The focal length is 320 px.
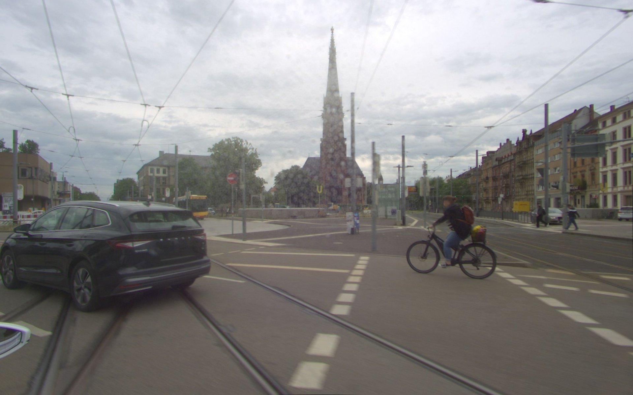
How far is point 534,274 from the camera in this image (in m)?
7.42

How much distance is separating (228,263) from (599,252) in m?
12.5

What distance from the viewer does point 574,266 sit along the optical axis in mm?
8426

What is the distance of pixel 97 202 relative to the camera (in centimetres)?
533

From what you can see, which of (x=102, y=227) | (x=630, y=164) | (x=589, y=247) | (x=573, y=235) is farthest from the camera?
(x=630, y=164)

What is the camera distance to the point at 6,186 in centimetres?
3676

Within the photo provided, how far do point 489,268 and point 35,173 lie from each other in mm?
48684

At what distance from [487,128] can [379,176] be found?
9.03 meters

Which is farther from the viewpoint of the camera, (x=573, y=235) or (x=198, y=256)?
(x=573, y=235)

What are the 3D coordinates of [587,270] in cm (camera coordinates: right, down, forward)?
(668, 160, 799)

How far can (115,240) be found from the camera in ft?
14.5

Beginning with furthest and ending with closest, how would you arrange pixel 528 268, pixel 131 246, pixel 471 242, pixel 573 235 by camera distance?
1. pixel 573 235
2. pixel 528 268
3. pixel 471 242
4. pixel 131 246

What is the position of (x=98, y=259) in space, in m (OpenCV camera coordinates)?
(-3.05, 0.75, 4.52)

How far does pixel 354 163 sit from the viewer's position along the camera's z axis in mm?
18222

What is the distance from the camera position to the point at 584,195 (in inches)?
2453

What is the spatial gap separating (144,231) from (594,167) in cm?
7580

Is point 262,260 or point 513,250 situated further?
point 513,250

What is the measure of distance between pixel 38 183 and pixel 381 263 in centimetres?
4577

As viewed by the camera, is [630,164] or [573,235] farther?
[630,164]

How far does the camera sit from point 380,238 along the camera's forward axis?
16323 mm

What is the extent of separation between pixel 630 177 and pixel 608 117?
37.2ft

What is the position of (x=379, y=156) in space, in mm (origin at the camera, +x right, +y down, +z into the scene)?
(2198, -1589, 11278)

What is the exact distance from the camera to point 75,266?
4.90m
